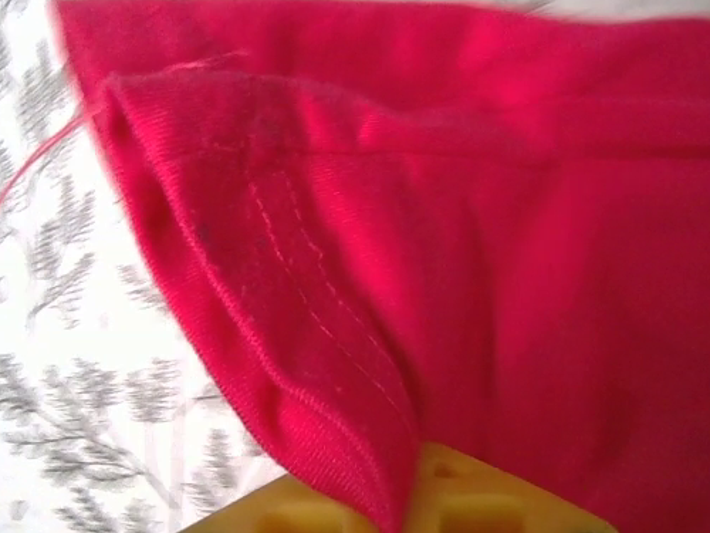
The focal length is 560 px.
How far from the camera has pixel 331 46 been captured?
0.419 feet

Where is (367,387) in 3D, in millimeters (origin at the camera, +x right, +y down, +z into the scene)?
(2, 15, 69)

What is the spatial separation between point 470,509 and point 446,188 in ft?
0.256

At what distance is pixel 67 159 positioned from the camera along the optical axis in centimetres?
14.4

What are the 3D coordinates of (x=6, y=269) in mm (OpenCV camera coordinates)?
(-90, 1, 147)

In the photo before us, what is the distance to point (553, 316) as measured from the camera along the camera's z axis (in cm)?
13.9

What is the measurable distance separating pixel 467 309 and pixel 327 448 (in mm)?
76

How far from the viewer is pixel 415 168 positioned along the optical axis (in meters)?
0.125

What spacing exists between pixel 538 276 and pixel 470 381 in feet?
0.104

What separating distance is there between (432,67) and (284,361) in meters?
0.095

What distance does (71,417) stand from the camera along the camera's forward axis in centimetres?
15.2

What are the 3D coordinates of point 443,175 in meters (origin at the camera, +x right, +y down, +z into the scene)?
(0.021, -0.021, 0.130)

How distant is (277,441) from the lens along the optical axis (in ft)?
0.224

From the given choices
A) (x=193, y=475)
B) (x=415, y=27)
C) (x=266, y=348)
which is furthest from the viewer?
(x=193, y=475)

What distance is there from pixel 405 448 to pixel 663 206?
0.352 feet

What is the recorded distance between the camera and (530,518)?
0.216 feet

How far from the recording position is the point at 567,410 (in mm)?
141

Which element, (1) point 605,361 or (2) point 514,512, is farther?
(1) point 605,361

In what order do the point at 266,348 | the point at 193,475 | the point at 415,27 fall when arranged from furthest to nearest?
the point at 193,475 → the point at 415,27 → the point at 266,348

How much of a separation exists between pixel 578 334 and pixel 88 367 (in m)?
0.129

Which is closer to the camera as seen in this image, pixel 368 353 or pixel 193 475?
pixel 368 353

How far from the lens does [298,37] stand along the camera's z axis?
12.4cm

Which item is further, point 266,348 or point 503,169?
point 503,169
